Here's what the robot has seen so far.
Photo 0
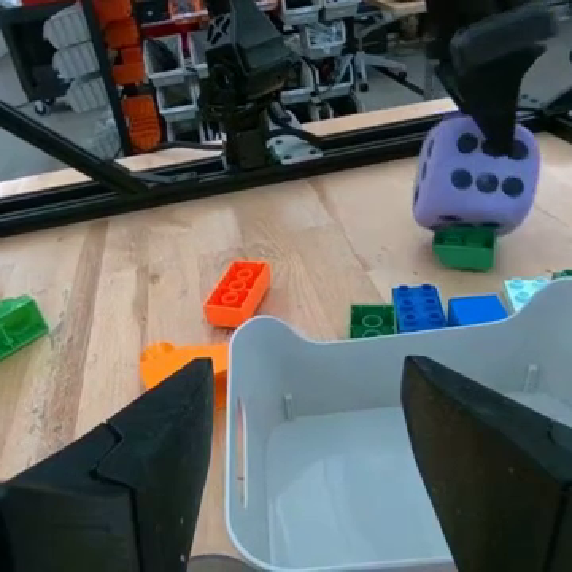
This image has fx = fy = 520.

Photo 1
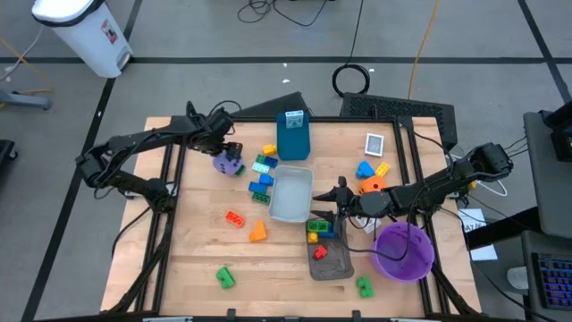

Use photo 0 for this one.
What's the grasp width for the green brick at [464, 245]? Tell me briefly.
I'd put it at 1.9in.
